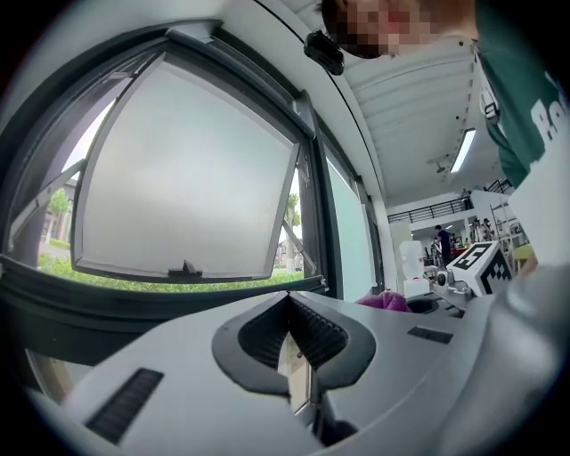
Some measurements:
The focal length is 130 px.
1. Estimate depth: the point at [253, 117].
49.0 centimeters, roughly.
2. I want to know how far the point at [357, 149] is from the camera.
Approximately 153.0 centimeters.
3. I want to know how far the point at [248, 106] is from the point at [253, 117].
Somewhere around 5.4 centimeters.
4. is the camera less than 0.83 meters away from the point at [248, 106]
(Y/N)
Y
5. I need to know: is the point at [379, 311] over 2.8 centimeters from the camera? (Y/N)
Y
